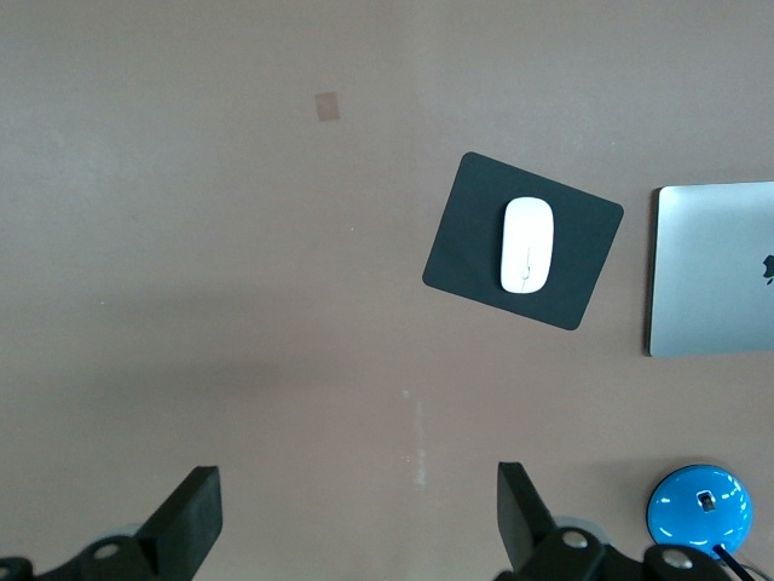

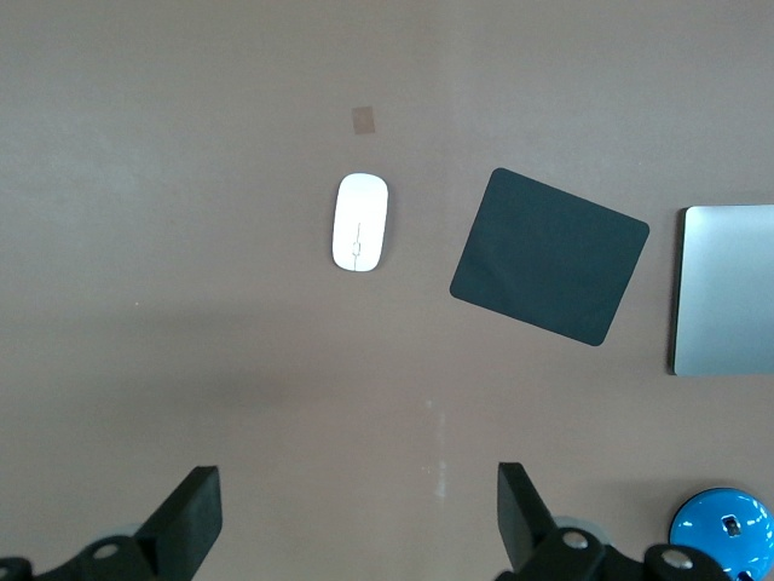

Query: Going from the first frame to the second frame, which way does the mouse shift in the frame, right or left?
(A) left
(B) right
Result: A
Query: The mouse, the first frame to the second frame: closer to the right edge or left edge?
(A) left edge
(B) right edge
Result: A
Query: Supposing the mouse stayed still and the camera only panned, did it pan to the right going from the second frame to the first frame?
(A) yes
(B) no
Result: B
